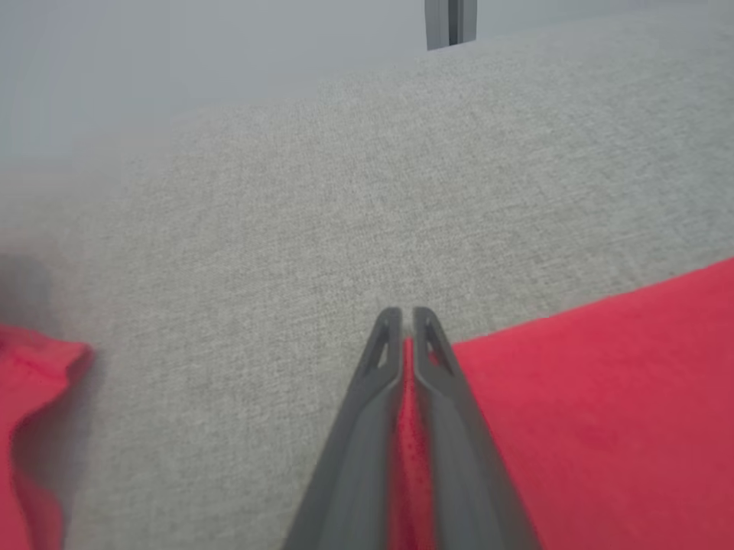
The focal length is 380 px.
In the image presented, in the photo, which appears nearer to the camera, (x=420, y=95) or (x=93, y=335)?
(x=93, y=335)

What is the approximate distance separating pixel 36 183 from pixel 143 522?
21.8cm

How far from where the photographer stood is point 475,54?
224 millimetres

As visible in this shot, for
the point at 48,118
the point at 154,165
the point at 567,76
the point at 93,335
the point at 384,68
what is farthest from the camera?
the point at 48,118

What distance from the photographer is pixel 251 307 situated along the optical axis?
13.1 cm

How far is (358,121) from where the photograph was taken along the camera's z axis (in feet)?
0.64

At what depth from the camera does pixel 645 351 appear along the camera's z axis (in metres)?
0.09

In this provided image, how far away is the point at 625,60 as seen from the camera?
0.604 feet

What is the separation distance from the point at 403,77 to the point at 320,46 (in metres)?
0.33

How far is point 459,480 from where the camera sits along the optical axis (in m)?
0.06

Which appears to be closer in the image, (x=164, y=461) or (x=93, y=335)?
(x=164, y=461)

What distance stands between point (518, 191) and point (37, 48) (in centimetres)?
59.4

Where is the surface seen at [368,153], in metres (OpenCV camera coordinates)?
(0.001, -0.055, 0.173)

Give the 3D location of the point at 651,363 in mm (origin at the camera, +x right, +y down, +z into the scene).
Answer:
(71, 22, 86)

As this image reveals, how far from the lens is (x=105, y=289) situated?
0.502ft

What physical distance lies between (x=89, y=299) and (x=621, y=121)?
228 millimetres

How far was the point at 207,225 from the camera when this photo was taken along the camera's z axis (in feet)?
0.54

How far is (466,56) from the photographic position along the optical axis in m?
0.22

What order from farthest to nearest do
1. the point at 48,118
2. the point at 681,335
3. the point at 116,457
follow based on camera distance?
the point at 48,118, the point at 116,457, the point at 681,335

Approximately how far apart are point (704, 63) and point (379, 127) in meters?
0.17

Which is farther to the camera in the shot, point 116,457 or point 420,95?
point 420,95

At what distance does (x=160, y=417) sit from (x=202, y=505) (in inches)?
1.17

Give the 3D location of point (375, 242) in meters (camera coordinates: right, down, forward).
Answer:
(0.003, -0.011, 0.137)
